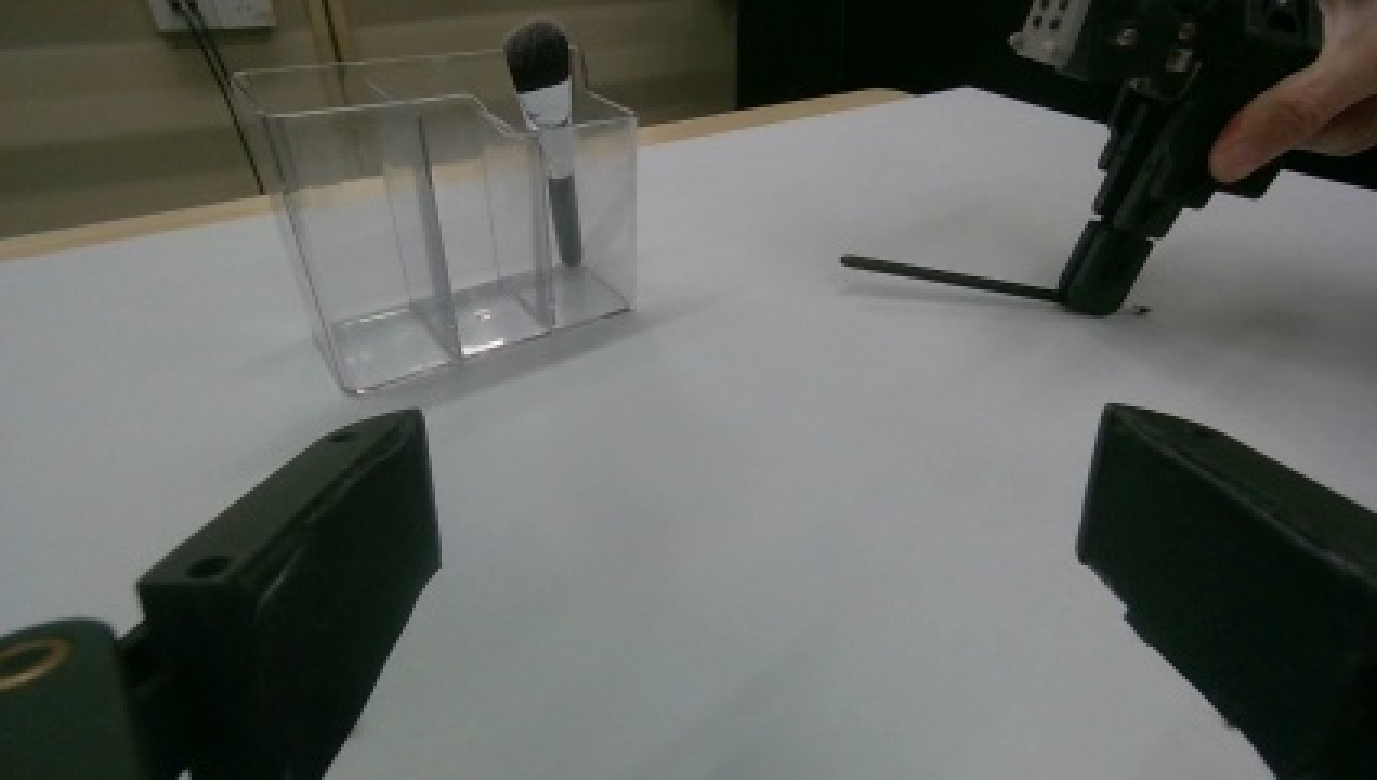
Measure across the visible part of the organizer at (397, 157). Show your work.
True size ≈ 12.8 cm
Opposite edges: (284, 238), (636, 132)
Size in the image = √((636 - 284)² + (238 - 132)²) = 368 px
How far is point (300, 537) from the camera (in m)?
0.064
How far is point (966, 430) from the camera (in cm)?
26.0
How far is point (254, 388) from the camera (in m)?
0.261
